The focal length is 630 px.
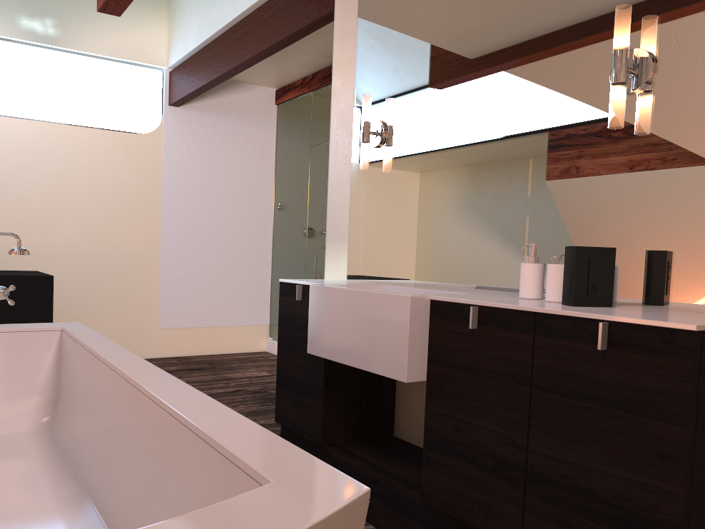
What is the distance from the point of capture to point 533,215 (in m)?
2.09

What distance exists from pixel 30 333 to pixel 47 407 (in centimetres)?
28

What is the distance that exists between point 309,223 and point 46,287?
2.22m

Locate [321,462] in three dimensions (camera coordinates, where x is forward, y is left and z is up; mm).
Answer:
(945, 47, -299)

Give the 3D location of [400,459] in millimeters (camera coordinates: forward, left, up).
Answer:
(2367, -182, -737)

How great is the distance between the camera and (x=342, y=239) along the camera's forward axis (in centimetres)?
309

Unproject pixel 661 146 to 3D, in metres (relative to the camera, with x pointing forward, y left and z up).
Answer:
(1.73, -0.84, 0.32)

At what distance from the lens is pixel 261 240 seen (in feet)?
19.8

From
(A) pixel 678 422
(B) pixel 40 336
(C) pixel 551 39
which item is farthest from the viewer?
(B) pixel 40 336

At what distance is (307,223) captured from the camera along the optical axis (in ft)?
18.1

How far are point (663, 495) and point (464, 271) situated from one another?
1.15 meters

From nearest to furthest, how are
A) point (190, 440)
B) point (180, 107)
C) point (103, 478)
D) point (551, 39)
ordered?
point (190, 440)
point (103, 478)
point (551, 39)
point (180, 107)

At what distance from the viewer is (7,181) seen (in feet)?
16.0

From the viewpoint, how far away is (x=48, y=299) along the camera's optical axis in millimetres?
4026

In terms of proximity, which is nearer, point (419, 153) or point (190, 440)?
point (190, 440)

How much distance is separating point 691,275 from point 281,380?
1726 millimetres

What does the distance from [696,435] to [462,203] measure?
1.26 m

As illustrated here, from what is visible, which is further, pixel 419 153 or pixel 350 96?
pixel 350 96

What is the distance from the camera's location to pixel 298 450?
999mm

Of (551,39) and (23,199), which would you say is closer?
(551,39)

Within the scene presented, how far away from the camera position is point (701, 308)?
5.30 feet

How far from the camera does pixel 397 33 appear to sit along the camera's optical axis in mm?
2774

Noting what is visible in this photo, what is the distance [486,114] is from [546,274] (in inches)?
28.5
